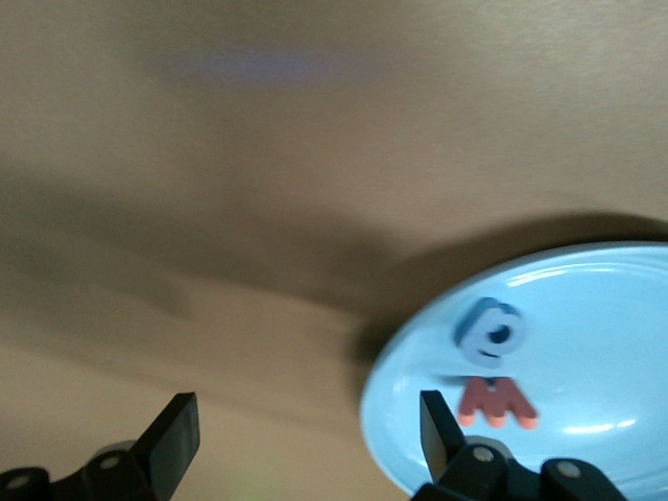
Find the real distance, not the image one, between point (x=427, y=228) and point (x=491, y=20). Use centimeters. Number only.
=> 7.5
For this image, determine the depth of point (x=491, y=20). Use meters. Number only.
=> 0.125
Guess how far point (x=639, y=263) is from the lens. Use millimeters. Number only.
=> 156
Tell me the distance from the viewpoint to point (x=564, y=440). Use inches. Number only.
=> 8.6
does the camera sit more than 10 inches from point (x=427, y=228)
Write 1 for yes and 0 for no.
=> 0
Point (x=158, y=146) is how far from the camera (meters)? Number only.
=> 0.160
